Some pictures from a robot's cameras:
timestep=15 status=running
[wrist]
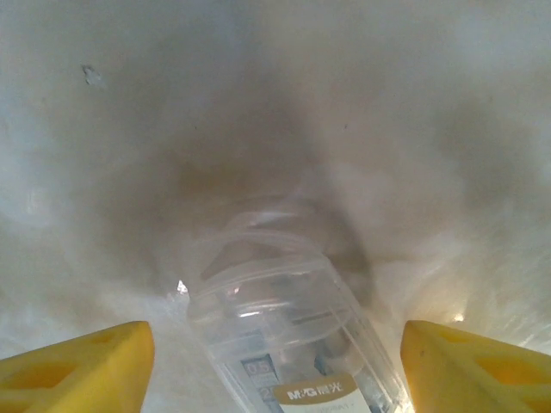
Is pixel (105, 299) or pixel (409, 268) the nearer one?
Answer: pixel (409, 268)
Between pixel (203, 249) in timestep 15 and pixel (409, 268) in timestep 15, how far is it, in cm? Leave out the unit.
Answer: 5.4
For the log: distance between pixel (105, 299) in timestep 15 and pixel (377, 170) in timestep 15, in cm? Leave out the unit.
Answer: 9.1
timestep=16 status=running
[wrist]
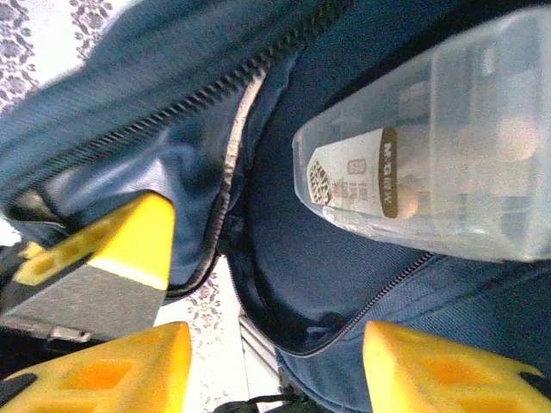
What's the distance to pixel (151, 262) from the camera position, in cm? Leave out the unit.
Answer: 14.2
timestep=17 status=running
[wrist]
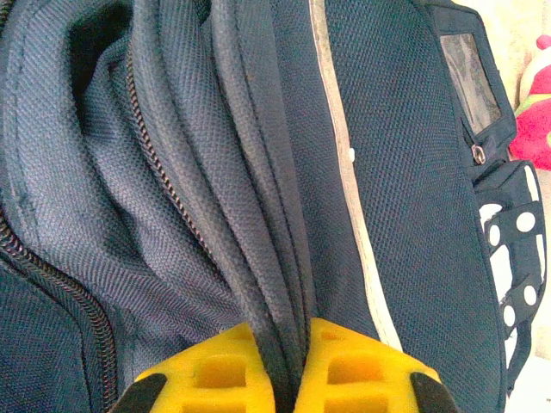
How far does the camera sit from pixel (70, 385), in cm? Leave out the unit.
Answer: 11.2
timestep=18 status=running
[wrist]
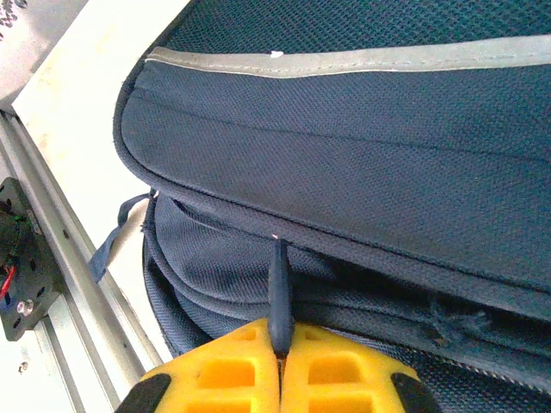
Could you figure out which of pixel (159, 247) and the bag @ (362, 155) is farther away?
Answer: pixel (159, 247)
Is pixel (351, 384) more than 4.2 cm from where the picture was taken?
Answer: Yep
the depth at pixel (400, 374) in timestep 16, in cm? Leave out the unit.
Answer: 6.9
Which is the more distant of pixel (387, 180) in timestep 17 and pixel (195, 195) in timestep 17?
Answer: pixel (387, 180) in timestep 17
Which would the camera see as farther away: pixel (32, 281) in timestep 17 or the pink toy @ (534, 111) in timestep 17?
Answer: pink toy @ (534, 111) in timestep 17
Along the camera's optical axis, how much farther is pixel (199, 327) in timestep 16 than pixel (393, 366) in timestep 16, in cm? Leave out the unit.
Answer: 61.4
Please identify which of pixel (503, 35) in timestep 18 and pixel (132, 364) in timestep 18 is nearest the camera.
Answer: pixel (503, 35) in timestep 18
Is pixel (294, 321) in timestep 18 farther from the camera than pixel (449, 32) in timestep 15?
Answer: Yep
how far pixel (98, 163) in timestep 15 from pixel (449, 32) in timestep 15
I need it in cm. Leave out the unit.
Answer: 8.5
